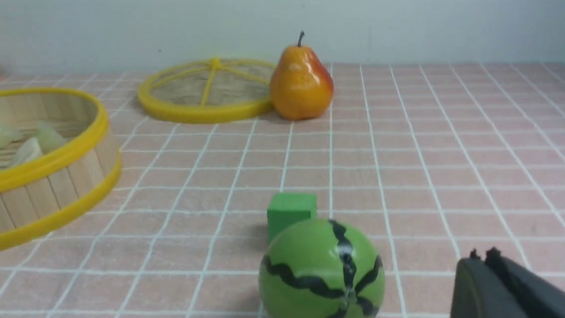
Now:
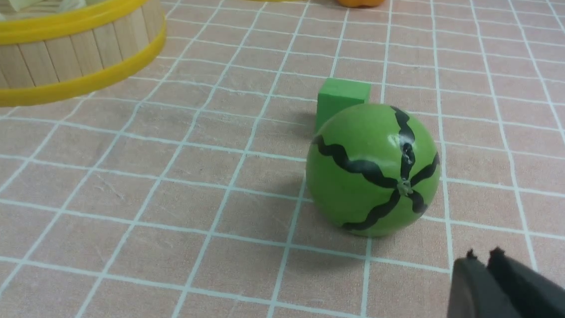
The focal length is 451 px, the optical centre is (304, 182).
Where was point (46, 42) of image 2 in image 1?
[2, 192]
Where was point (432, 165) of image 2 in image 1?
[373, 270]
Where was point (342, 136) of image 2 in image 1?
[286, 255]
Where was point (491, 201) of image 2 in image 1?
[442, 291]
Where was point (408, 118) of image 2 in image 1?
[344, 229]
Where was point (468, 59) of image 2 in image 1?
[405, 155]
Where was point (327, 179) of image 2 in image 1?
[279, 295]
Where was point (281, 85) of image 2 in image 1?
[234, 200]
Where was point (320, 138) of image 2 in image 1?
[267, 258]
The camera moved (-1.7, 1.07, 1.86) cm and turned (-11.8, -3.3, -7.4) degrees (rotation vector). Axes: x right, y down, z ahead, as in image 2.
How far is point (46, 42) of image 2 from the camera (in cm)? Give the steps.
In image 1: (2, 192)
Lens distortion: small
Corrected for the turn = (2, 192) rotated by (11.8, 3.3, 7.4) degrees = (38, 62)
Shift in y = 62 - 42 = 20 px
Pixels from centre = 62 - 182 = -120 px
Depth = (focal length * move down - pixels from centre * move ahead) / shift = (451 * 1.07 - (-120) * 1.86) / 20 = (482.57 - (-223.2)) / 20 = 705.77 / 20 = 35.3 cm
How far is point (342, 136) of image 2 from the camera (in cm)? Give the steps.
In image 1: (286, 255)
Lens distortion: small
Corrected for the turn = (286, 255) rotated by (11.8, 3.3, 7.4) degrees = (309, 160)
Shift in x = 309 - 342 = -33 px
Pixels from centre = 309 - 304 = 5 px
Depth = (focal length * move right - pixels from centre * move ahead) / shift = (451 * (-1.7) - 5 * 1.86) / (-33) = (-766.7 - 9.3) / (-33) = -776 / (-33) = 23.5 cm
